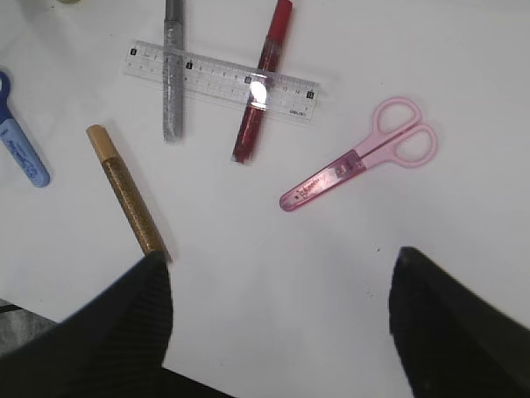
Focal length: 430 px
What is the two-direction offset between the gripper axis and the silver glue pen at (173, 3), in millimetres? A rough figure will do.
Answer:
79 millimeters to the left, then 52 millimeters up
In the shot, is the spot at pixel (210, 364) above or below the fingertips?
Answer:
below
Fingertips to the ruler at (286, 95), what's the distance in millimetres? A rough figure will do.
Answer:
216 millimeters
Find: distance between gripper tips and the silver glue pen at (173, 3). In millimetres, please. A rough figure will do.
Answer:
293 millimeters
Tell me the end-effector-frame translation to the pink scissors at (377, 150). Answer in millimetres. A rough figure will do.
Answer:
76 millimeters to the right, then 43 millimeters down, then 192 millimeters forward
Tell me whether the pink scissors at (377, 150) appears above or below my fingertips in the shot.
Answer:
above
